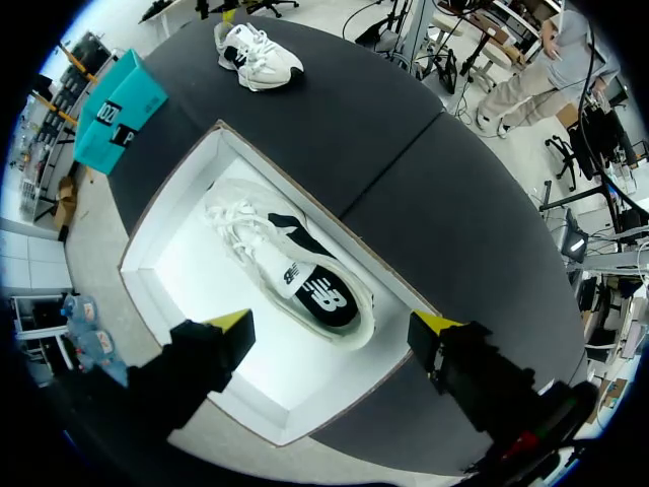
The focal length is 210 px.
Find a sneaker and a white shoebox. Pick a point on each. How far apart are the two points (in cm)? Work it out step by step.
Sneaker: pixel (260, 227), depth ~ 23.2 cm
White shoebox: pixel (294, 383), depth ~ 28.9 cm
Difference across the image ~ 24.9 cm
Depth difference = 28.9 - 23.2 = 5.7 cm
Distance = sqrt(difference across the image**2 + depth difference**2) = sqrt(24.9**2 + 5.7**2) = 25.5 cm
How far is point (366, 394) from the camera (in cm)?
19.8
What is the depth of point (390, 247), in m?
0.32
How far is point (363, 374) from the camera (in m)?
0.23
